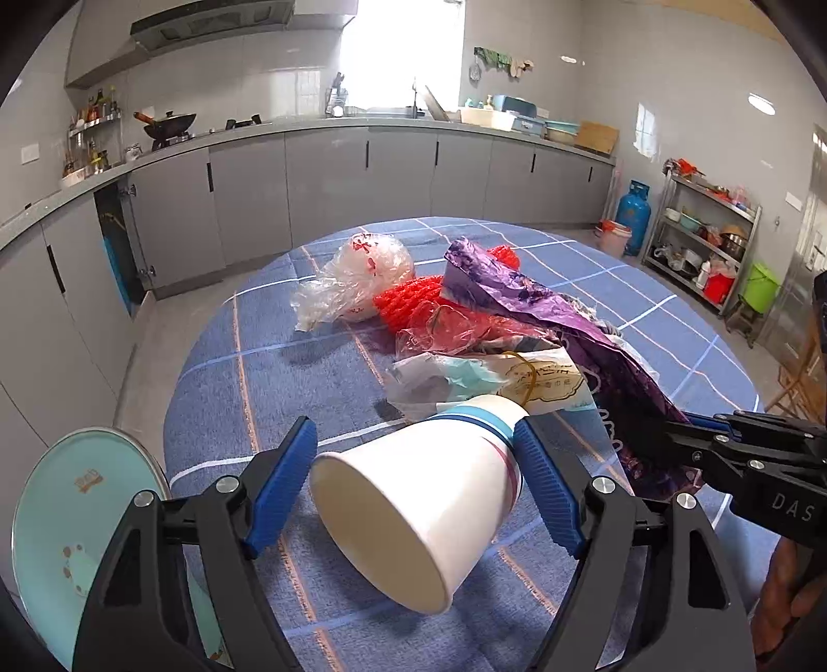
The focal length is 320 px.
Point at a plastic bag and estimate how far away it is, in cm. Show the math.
Location: (371, 262)
Opposite edges: (327, 262), (375, 314)
Span in the image = sqrt((375 - 327)^2 + (314 - 262)^2) = 71 px
Actual span ≈ 5.5 cm
Distance = focal length * actual span / span in the image = 320 * 5.5 / 71 = 24.8 cm
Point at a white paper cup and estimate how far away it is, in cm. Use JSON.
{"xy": [412, 505], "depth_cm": 7.3}
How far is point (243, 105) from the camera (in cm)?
135.6
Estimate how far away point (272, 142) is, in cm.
121.0
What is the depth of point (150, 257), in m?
1.180
